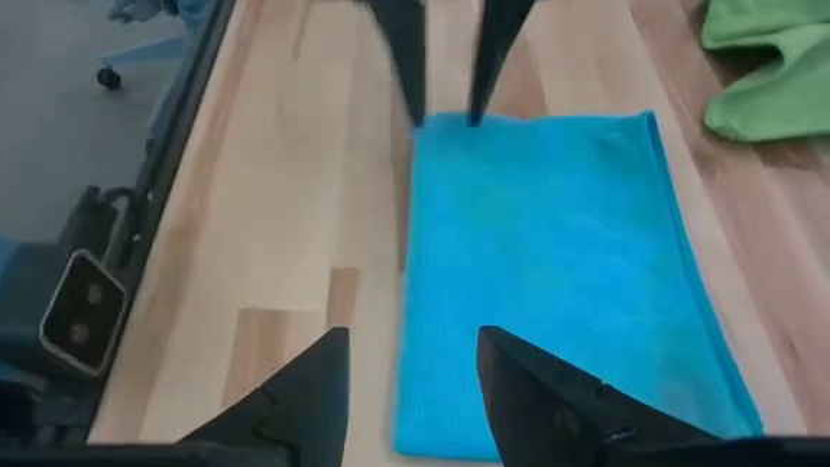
Input: If you faced the camera, which of your ears, right or left, would be nearer to the blue cloth @ 551,259?
Output: left
Input: If someone blew on the blue cloth @ 551,259 from the side facing the middle of the photo, which way would it drift in the image, left or right?
Output: right
